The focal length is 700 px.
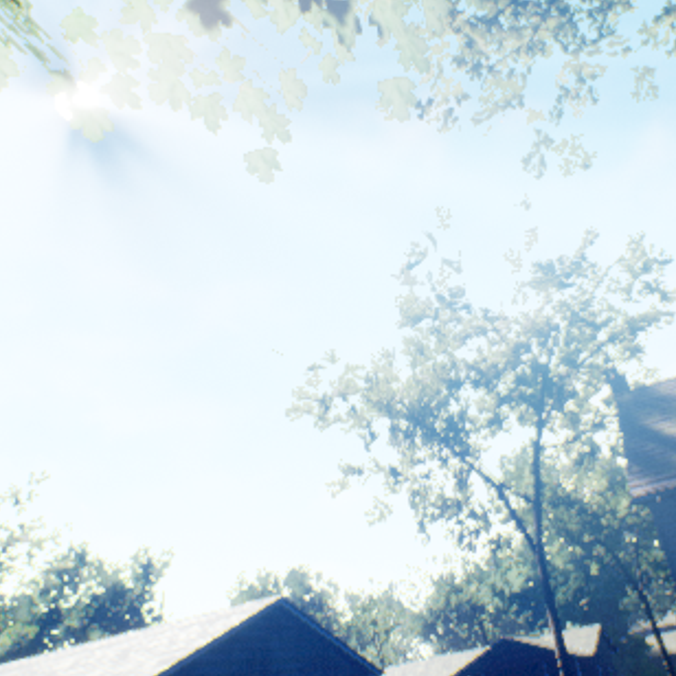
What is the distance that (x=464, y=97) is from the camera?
30.6 feet

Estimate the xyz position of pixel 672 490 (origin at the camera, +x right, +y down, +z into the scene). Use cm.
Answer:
(840, 371, 1711)

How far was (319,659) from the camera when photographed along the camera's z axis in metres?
24.1

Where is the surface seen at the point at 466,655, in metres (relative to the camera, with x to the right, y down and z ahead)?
(12.31, 28.69, 66.89)

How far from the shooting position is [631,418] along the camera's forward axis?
21768 mm

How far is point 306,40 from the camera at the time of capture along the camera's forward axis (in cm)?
960

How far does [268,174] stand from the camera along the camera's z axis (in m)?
9.50

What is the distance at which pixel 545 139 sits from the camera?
10856 mm

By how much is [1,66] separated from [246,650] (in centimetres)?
1774

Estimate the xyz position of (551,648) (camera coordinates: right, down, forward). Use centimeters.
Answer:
(1671, 2335, 5476)

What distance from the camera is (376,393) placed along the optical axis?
36688mm

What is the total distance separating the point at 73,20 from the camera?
7.85 meters

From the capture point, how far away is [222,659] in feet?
65.9
